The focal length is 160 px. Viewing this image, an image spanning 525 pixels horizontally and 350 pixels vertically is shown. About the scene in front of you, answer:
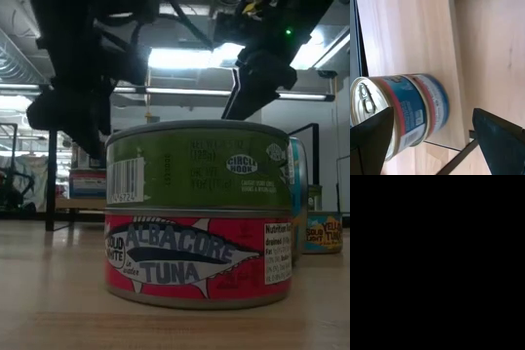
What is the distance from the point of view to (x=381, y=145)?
0.082m

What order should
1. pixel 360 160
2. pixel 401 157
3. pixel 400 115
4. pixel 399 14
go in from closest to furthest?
pixel 360 160 < pixel 400 115 < pixel 399 14 < pixel 401 157

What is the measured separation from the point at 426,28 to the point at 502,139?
0.158 m

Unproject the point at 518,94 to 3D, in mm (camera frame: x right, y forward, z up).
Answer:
(89, 186, -8)

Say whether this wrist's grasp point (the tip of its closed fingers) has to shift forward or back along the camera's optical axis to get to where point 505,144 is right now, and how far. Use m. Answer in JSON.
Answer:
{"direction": "back", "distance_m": 0.034}

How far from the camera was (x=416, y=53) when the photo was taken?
209mm

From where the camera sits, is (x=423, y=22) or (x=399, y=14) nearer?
(x=423, y=22)

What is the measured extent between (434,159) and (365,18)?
0.929 feet

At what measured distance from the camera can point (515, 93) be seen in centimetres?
18.7

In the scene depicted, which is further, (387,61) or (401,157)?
(401,157)

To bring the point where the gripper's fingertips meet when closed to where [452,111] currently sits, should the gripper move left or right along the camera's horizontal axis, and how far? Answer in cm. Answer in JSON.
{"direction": "right", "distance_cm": 2.0}

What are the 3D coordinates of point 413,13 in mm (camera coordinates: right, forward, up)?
(-32, 203, 96)

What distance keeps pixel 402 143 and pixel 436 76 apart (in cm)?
9.2

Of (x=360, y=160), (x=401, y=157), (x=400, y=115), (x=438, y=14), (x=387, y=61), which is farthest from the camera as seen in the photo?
(x=401, y=157)

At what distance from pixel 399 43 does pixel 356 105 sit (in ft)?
0.365

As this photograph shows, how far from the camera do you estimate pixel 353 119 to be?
0.169 metres

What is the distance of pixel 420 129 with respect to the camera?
0.150 meters

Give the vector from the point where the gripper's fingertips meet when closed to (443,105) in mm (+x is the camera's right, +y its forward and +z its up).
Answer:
(9, 66, 0)

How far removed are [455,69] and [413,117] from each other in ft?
0.241

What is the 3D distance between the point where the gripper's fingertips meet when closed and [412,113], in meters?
0.035

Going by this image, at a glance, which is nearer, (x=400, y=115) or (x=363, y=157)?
(x=363, y=157)

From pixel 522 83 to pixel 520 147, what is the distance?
131mm

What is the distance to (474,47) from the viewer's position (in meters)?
0.207

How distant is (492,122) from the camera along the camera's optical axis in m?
0.087

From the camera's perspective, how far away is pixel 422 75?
0.628 ft

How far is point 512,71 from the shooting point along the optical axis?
0.609 ft

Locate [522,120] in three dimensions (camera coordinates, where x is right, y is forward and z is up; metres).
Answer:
(0.095, 0.187, -0.037)
